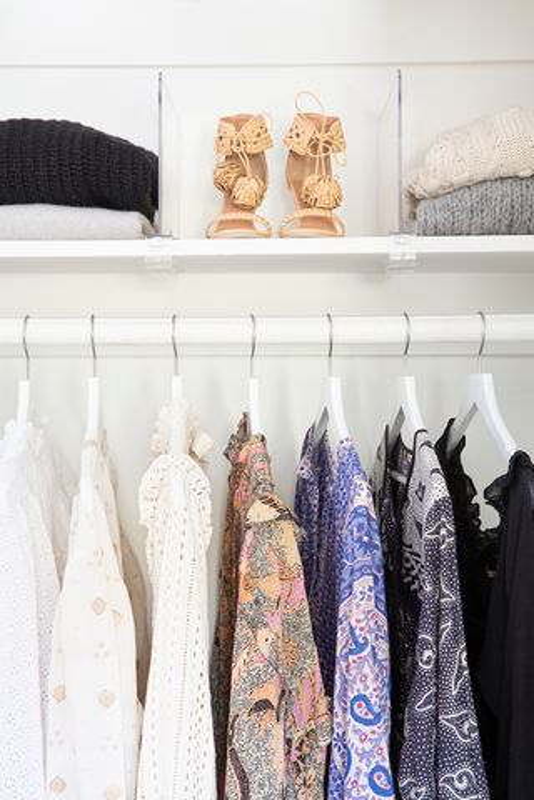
1. Which is at a greater distance from the camera, the white hanger seen at (x=484, y=405) or the spot at (x=17, y=59)?
A. the spot at (x=17, y=59) B. the white hanger seen at (x=484, y=405)
A. the spot at (x=17, y=59)
2. What's the camera depth reading for the tan woven sandal seen at (x=314, y=174)?
A. 2.6 metres B. 1.7 metres C. 1.1 metres
B. 1.7 metres
3. Distance from the tan woven sandal seen at (x=314, y=174) to the white hanger seen at (x=484, y=405)?
A. 0.3 metres B. 0.4 metres
B. 0.4 metres
4. For this image, is the sandal toe strap seen at (x=241, y=217) less than 3 metres away from the camera?
A. Yes B. No
A. Yes
5. Tell me the distance between the camera and the hanging garment seen at (x=232, y=539).
A. 1.7 metres B. 0.9 metres C. 0.5 metres D. 3.0 metres
A. 1.7 metres
6. Which has more distance from the camera: the spot at (x=434, y=370) or the spot at (x=257, y=659)?
A. the spot at (x=434, y=370) B. the spot at (x=257, y=659)
A. the spot at (x=434, y=370)
7. Depth of the spot at (x=130, y=194) from the viewer?
A. 0.8 metres B. 1.6 metres
B. 1.6 metres
8. What's the straight distance from the sandal toe strap seen at (x=241, y=217) over to the hanging garment seen at (x=232, y=539)?
A. 0.5 metres B. 0.3 metres
A. 0.5 metres
